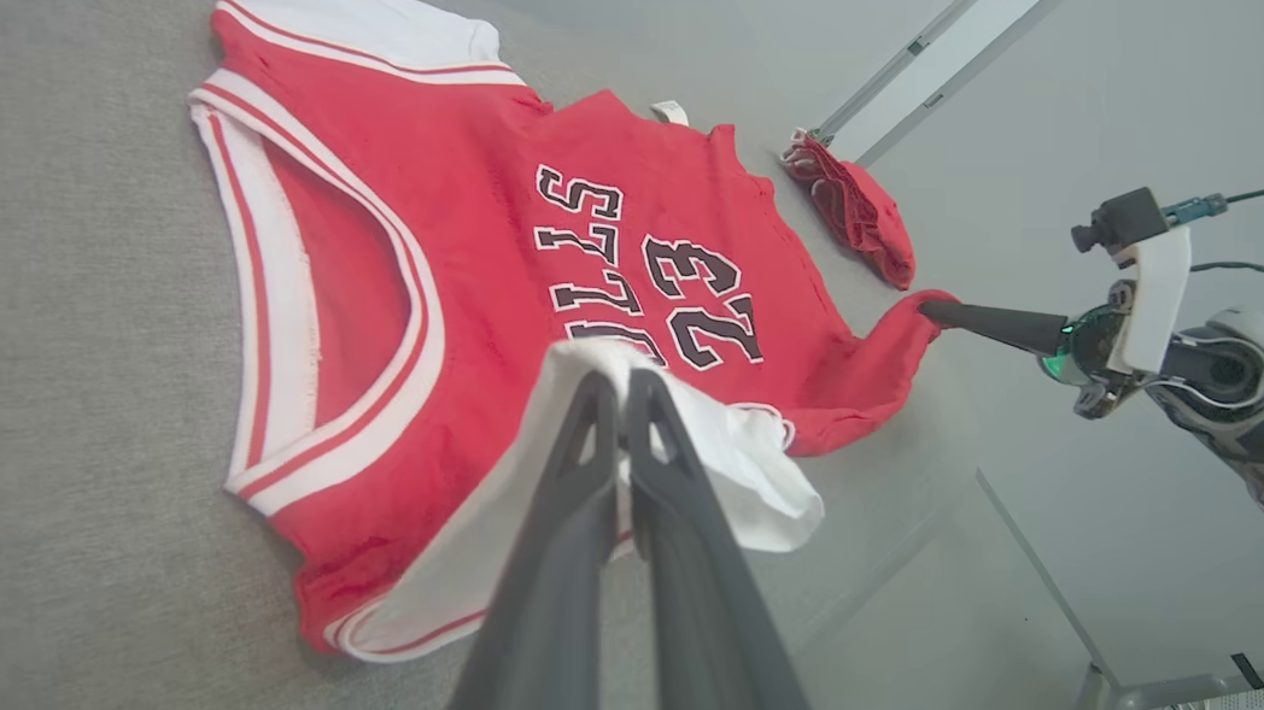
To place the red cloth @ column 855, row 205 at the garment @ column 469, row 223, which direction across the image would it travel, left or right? left
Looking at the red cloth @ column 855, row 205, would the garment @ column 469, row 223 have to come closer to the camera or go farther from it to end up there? farther
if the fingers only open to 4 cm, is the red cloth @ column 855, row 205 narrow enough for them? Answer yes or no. no
